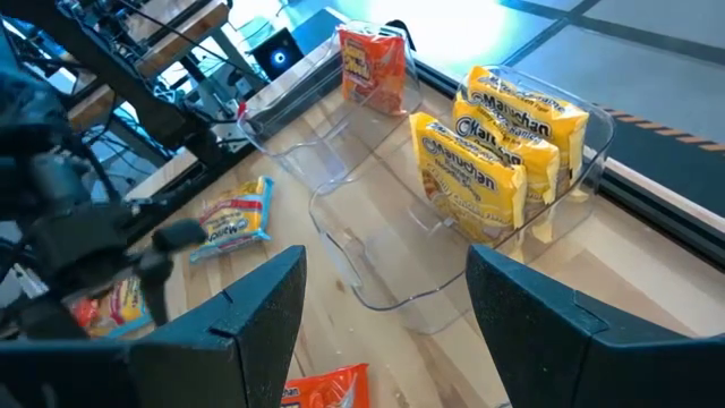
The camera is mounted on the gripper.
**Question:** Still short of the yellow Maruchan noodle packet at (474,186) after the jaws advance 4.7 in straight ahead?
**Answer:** yes

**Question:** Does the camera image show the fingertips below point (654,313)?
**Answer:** No.

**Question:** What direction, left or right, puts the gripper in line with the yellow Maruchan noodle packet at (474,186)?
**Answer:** Right, judging by the image.

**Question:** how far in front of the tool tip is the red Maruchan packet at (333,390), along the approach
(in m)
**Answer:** About 0.161 m, forward only.

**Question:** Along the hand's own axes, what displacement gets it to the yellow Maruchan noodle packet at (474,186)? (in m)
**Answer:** Move the gripper 0.092 m right, 0.047 m down and 0.221 m forward.

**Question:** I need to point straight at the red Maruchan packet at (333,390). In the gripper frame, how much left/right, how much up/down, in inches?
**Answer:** To line the gripper up with the red Maruchan packet at (333,390) in its own frame, it should move 1.4 in left and 8.9 in down.

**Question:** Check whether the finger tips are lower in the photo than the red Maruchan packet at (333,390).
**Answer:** No.

